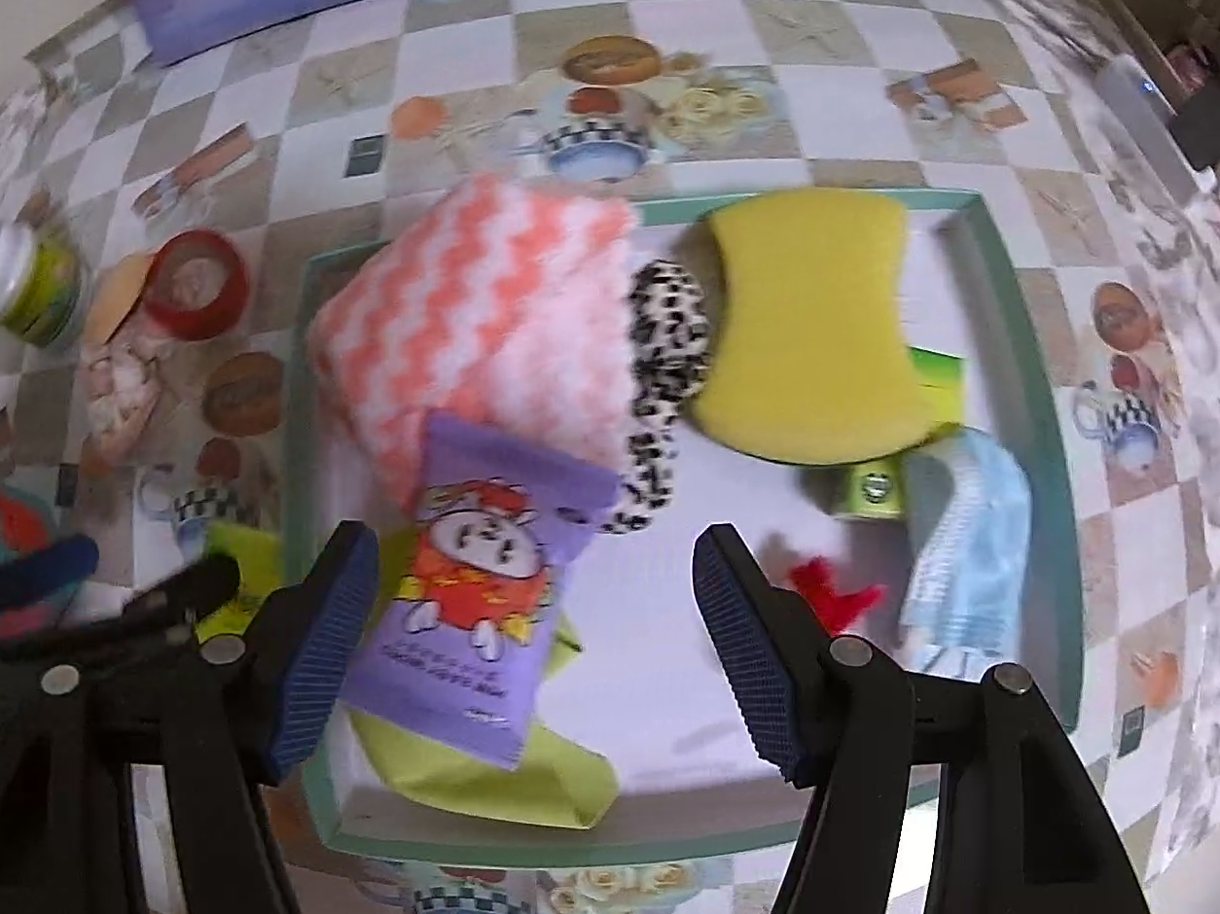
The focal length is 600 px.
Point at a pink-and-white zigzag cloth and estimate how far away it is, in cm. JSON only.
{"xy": [482, 321], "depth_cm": 16.4}
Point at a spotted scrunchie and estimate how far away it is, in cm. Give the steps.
Location: (662, 369)
Endpoints: (646, 526), (676, 261)
Span in pixels = sqrt((676 - 646)^2 + (526 - 261)^2) = 267 px
True span: about 8.8 cm
Distance = focal length * true span / span in pixels = 600 * 8.8 / 267 = 19.8 cm
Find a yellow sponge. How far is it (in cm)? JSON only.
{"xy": [812, 331], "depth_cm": 17.9}
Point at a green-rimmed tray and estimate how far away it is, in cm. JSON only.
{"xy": [1031, 369], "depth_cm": 18.0}
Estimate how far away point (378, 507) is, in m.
0.23
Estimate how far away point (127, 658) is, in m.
0.11
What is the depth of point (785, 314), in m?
0.18
